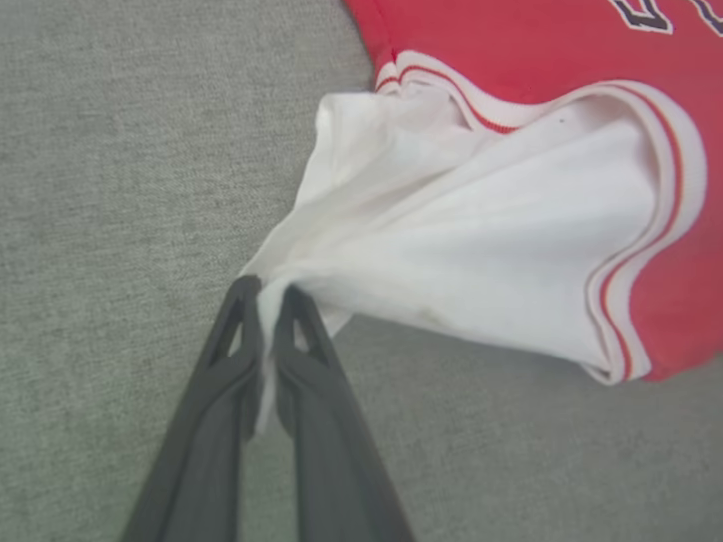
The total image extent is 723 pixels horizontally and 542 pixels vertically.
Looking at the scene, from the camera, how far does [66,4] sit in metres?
0.16

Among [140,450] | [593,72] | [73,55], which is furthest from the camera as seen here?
[593,72]

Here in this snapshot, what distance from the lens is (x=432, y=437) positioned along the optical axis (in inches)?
5.84

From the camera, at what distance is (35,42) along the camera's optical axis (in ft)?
0.50

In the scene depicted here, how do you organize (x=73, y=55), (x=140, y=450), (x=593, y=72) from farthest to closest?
1. (x=593, y=72)
2. (x=73, y=55)
3. (x=140, y=450)

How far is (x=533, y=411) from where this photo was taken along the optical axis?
160 millimetres

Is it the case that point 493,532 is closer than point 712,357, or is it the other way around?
point 493,532

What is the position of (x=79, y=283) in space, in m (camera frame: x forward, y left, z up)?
(0.131, 0.080, -0.004)

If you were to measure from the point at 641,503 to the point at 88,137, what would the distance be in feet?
0.68

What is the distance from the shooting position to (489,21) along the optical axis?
0.21 meters

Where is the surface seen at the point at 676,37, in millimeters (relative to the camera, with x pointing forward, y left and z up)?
(231, -140, 104)

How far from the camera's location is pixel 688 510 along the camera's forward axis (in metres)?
0.17

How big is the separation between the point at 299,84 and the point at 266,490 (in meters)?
0.13

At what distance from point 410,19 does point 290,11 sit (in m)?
0.05

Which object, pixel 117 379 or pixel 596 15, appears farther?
pixel 596 15

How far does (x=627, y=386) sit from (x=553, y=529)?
0.173 ft

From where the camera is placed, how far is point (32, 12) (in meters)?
0.16

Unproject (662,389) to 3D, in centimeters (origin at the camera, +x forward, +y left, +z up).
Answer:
(17.6, -9.9, -3.9)

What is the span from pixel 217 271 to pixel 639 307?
12.8 cm

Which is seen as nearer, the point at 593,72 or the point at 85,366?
the point at 85,366

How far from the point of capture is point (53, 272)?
13.0 cm

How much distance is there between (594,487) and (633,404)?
0.101 feet

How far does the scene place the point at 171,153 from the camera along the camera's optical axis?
151 millimetres
